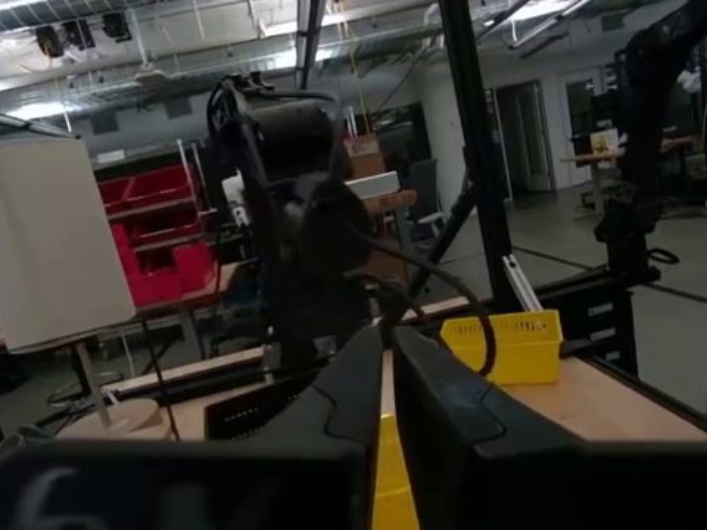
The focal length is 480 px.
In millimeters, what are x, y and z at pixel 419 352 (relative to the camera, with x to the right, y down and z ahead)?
(12, 16, 89)

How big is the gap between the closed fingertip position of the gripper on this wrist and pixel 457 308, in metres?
0.773

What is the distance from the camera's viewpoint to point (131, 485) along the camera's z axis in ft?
0.109

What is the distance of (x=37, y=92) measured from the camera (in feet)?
12.926

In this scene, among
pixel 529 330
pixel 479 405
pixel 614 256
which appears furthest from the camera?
pixel 614 256

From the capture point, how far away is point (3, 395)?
344.6cm

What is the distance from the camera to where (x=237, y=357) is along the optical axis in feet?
2.911

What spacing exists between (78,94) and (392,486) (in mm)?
4641

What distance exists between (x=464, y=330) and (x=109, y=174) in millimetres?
3700

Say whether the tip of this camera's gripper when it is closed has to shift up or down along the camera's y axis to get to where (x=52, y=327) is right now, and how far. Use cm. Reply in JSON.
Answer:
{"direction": "down", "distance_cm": 5.5}

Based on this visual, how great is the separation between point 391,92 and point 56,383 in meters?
3.812

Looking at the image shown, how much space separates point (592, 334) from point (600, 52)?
4941 millimetres

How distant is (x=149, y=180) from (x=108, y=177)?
0.401 m

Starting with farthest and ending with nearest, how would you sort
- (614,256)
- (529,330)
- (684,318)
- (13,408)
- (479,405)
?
(13,408)
(684,318)
(614,256)
(529,330)
(479,405)

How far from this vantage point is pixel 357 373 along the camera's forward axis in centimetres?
7.9

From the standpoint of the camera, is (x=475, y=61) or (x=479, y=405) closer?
(x=479, y=405)

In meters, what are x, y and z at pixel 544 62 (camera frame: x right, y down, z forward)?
(1.889, -2.007, 4.726)

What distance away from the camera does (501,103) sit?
475.3 centimetres

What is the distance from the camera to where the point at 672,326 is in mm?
2638

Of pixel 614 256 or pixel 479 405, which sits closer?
pixel 479 405

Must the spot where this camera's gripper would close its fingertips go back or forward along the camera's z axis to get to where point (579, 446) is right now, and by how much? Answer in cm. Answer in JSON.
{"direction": "back", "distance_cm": 6.9}

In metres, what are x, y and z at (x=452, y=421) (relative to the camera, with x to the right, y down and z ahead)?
(0.014, 0.022, 0.067)

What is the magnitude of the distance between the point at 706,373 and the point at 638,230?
5.801ft

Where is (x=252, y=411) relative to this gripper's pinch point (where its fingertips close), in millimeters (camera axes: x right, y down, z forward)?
(-152, 186, 558)

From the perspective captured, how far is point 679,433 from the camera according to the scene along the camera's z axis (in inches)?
17.23

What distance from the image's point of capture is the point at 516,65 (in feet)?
15.501

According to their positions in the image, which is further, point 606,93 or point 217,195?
point 606,93
